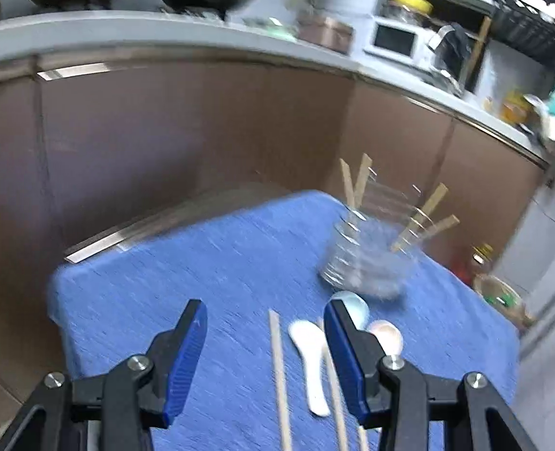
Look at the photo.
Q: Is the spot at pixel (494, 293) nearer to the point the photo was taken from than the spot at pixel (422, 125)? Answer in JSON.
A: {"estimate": true}
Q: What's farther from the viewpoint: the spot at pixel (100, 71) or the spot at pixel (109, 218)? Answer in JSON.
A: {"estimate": "spot at pixel (109, 218)"}
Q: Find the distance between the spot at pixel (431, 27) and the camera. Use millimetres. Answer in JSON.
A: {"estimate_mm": 1320}
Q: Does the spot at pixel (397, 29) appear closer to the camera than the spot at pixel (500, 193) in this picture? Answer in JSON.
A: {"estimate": false}
